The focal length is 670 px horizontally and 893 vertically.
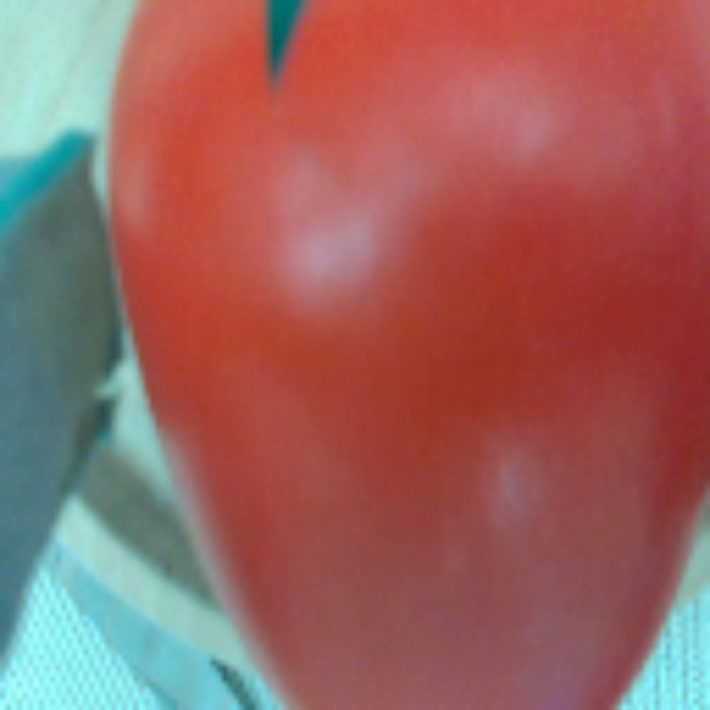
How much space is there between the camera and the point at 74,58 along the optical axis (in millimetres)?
85

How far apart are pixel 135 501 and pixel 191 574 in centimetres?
1.2

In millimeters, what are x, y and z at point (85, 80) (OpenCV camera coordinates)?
(-34, -26, 85)

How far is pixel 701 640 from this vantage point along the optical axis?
0.401ft

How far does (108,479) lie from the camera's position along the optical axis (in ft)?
0.329

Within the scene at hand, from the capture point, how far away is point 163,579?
101 mm

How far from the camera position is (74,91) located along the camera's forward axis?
8.6 cm

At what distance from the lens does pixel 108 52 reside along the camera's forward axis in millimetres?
84

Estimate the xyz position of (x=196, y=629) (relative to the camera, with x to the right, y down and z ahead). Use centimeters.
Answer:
(-2.4, 3.1, 10.4)

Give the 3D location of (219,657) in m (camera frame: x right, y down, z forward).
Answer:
(-0.021, 0.035, 0.107)

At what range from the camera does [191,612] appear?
0.339 feet

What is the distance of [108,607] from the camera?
0.372 ft

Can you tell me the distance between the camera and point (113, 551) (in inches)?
3.91

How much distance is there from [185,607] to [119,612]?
0.060 feet
